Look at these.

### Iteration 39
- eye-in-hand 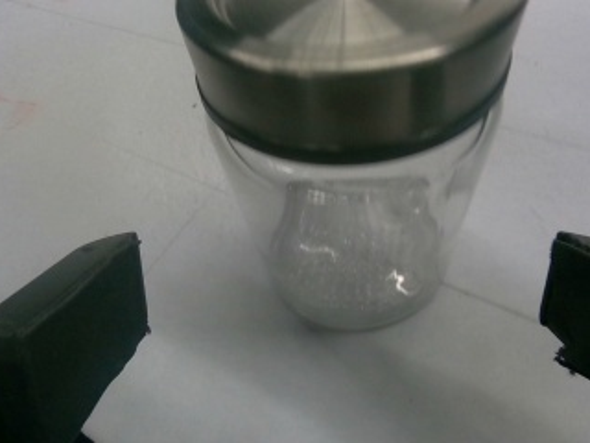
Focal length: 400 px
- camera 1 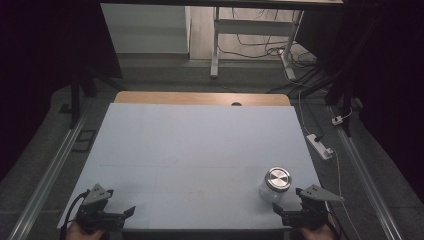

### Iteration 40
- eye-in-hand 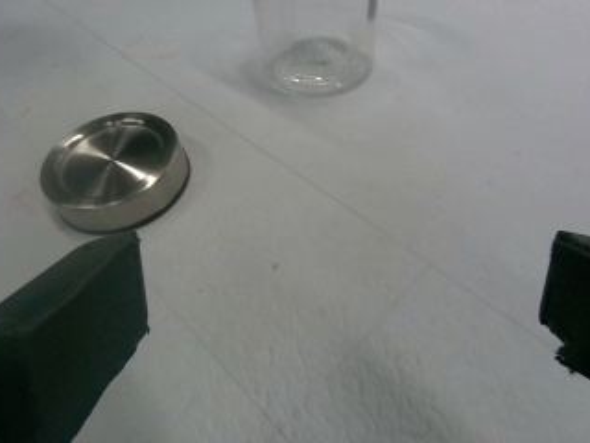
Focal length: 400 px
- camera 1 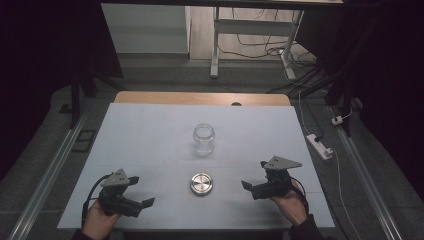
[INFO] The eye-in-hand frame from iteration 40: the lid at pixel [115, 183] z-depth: 20 cm
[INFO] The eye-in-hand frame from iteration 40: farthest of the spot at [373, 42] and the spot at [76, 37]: the spot at [76, 37]
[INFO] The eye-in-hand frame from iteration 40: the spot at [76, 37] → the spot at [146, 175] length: 21 cm
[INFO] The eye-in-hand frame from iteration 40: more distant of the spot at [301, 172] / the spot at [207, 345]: the spot at [301, 172]
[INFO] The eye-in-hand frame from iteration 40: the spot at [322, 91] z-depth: 26 cm
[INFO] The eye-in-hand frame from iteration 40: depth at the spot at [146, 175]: 20 cm
